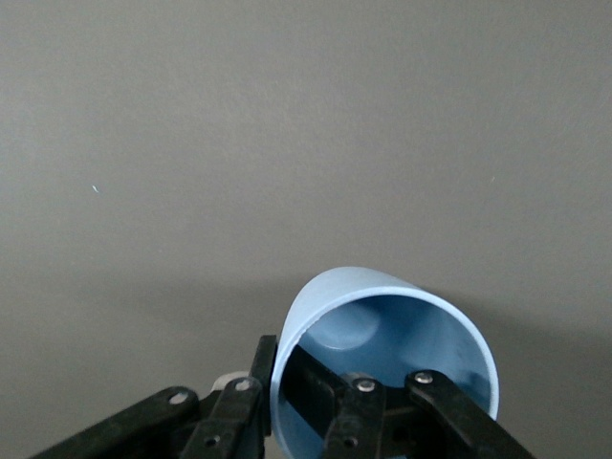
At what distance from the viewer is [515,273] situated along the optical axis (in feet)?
0.79

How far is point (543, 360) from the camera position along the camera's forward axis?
23.7cm

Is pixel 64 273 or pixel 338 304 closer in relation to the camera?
pixel 338 304

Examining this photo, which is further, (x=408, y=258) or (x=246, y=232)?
(x=246, y=232)

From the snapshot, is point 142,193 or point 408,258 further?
point 142,193

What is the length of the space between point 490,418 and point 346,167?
20.2cm

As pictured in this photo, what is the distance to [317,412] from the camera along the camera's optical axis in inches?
3.82

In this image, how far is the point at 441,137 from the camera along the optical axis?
0.820 feet

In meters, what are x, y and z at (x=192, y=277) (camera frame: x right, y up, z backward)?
(-0.100, -0.038, -0.318)

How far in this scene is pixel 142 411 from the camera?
0.10 metres

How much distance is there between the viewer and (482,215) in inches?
9.62

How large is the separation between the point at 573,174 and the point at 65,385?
0.48 m

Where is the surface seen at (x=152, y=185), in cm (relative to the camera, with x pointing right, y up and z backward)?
(-13.8, 4.3, -32.7)

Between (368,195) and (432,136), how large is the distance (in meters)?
0.06

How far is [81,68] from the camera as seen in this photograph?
1.131 feet

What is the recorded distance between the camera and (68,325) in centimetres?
36.7

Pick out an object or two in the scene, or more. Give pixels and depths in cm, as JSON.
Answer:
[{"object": "cup", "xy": [382, 355], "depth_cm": 20.9}]

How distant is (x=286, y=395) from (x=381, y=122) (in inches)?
7.72
